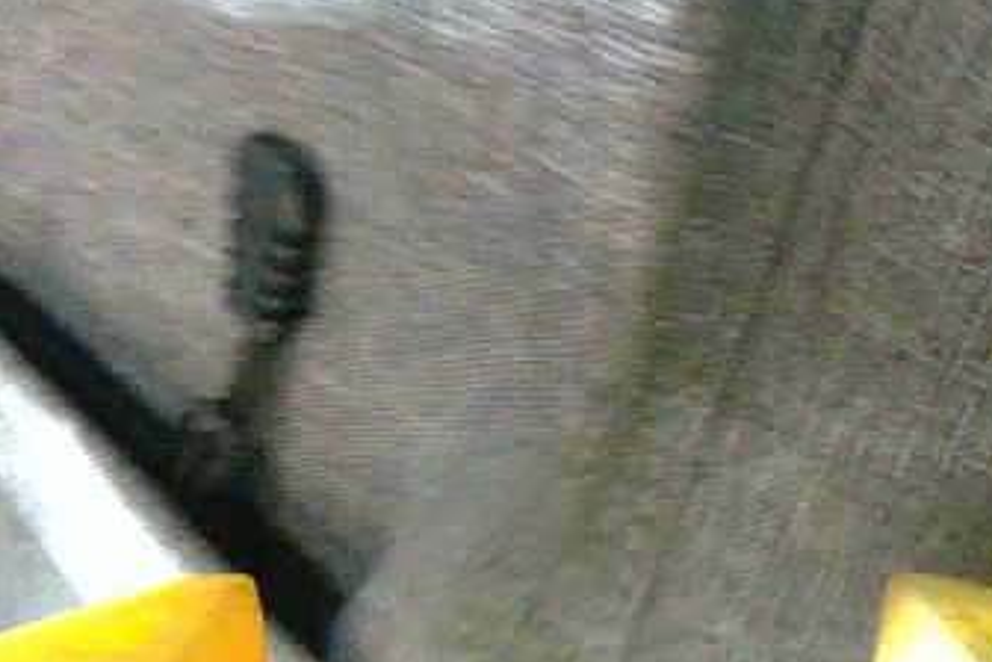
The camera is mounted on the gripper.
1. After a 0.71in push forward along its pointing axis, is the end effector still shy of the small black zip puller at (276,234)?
yes
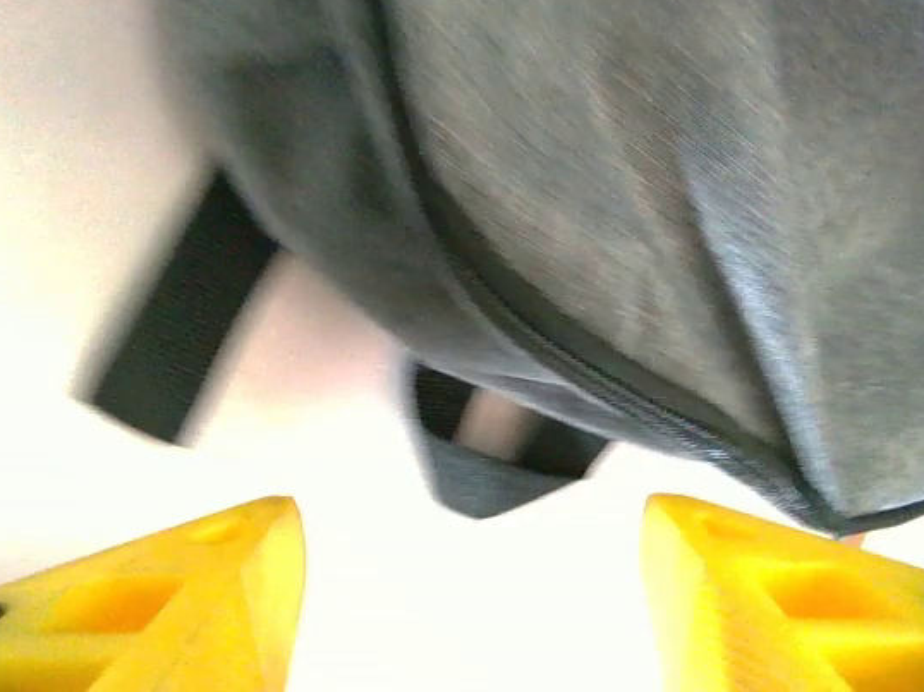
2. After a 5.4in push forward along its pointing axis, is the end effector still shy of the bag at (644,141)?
no
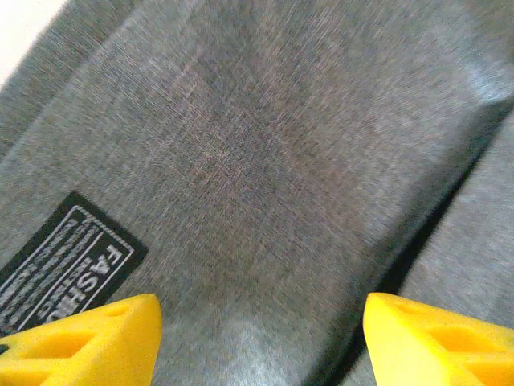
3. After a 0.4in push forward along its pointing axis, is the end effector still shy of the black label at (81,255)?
yes
